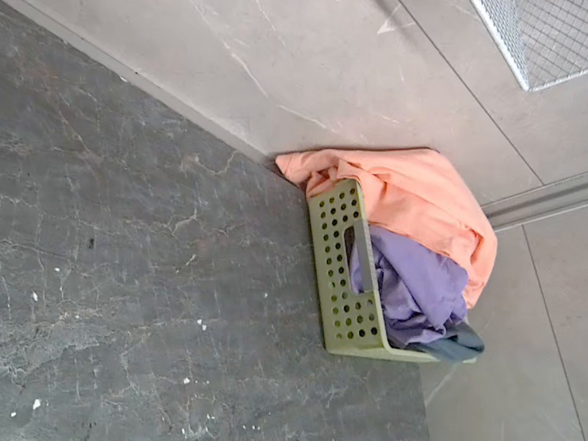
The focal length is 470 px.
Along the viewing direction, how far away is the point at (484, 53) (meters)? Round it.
0.53 m

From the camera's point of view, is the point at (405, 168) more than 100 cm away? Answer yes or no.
no

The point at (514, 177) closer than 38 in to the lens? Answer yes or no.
yes

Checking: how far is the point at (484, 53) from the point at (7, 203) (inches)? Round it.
19 in

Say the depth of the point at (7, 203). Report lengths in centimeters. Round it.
31 cm

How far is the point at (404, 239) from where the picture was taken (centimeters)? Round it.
61 cm

